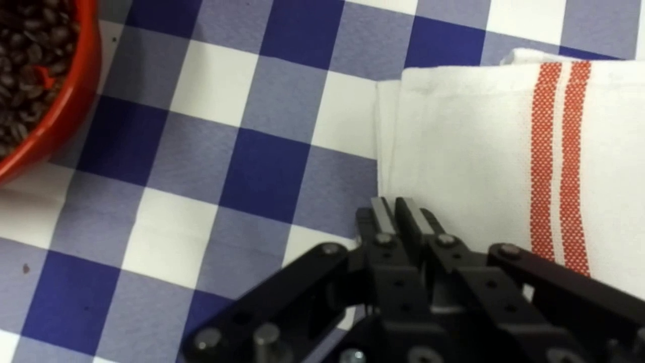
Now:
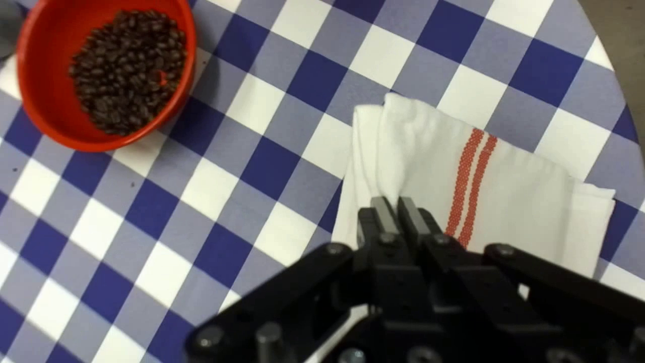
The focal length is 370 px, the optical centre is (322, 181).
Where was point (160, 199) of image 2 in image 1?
[85, 279]
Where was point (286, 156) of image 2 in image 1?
[287, 149]
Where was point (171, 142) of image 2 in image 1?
[83, 178]
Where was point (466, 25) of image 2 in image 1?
out of view
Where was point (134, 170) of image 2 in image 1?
[24, 241]
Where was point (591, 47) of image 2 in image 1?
out of view
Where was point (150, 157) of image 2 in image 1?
[49, 212]
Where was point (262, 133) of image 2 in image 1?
[238, 124]
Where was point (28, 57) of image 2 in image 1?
out of view
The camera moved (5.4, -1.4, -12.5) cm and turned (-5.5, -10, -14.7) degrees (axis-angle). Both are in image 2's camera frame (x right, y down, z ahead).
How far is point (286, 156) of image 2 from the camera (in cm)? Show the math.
Same point in image 1: (287, 149)
Lens distortion: small
With the camera's turn undone = (287, 149) rotated by (5.5, 10, 14.7) degrees = (365, 113)
Disparity in x = 365 - 286 = 79 px
Pixels from centre = 365 - 322 = 43 px
Depth = (focal length × move right - pixels from centre × move ahead) / disparity = (370 × 5.4 - 43 × (-12.5)) / 79 = (1998 - (-537.5)) / 79 = 2535.5 / 79 = 32.1 cm
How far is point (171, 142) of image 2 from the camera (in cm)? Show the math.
Same point in image 1: (83, 178)
Lens distortion: small
With the camera's turn undone = (83, 178) rotated by (5.5, 10, 14.7) degrees = (175, 96)
Disparity in y = 96 - 142 = -46 px
Pixels from centre = 96 - 181 = -85 px
Depth = (focal length × move down - pixels from centre × move ahead) / disparity = (370 × (-1.4) - (-85) × (-12.5)) / (-46) = (-518 - 1062.5) / (-46) = -1580.5 / (-46) = 34.4 cm
